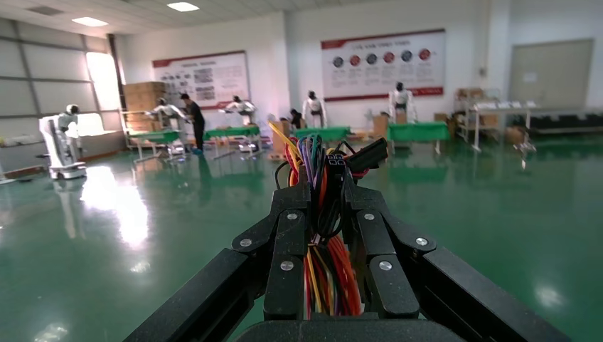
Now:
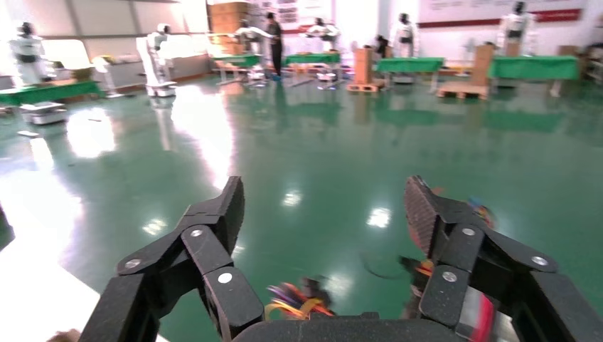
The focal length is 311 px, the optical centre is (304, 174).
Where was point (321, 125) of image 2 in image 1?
[246, 193]
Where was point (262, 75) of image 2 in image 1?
[182, 149]
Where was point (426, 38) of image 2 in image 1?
[332, 110]
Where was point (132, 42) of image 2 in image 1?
[31, 123]
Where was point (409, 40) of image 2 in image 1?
[319, 112]
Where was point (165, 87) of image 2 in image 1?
[72, 169]
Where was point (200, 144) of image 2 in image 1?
[114, 227]
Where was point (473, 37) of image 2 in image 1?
[370, 108]
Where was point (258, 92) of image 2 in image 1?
[179, 166]
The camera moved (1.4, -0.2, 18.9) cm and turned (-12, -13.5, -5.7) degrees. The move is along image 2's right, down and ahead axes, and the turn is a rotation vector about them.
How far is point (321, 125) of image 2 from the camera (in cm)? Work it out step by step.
Same point in image 1: (246, 193)
Lens distortion: small
Without the rotation = (246, 193) rotated by (12, 13.5, 5.7) degrees = (322, 125)
Disparity in x = 322 - 321 = 1 px, too small to triangulate
Depth ≈ 472.6 cm
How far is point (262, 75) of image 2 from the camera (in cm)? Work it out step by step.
Same point in image 1: (182, 149)
Lens distortion: small
Without the rotation = (182, 149) rotated by (12, 13.5, 5.7) degrees = (264, 76)
Disparity in x = 264 - 262 = 2 px, too small to triangulate
Depth ≈ 918.6 cm
